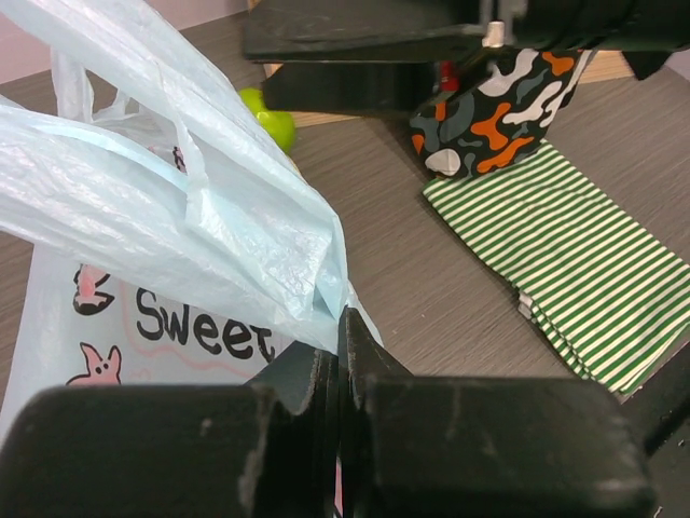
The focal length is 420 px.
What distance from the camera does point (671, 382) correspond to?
407 mm

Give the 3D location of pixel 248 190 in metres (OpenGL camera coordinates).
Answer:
(-0.031, 0.022, -0.134)

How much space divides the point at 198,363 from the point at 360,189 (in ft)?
1.119

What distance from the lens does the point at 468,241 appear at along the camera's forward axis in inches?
17.88

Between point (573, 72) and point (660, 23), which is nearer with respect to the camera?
point (660, 23)

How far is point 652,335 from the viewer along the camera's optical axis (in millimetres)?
422

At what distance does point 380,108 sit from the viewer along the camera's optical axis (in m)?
0.220

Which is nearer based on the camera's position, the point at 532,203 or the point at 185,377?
the point at 185,377

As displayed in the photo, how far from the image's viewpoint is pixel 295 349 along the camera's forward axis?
0.328ft

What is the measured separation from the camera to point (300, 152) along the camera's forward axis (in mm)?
504

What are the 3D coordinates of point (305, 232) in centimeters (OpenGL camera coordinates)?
(-1.3, 0.9, -13.9)

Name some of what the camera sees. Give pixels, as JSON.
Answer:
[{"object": "green apple", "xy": [270, 121]}, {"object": "plastic bag", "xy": [183, 205]}]

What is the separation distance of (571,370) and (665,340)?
0.108 m

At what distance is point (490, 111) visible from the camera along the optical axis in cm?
41.6

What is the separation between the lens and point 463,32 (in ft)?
0.429

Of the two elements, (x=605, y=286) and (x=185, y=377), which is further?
(x=605, y=286)

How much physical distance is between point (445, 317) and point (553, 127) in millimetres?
324

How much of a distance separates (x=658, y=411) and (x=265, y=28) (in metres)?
0.463
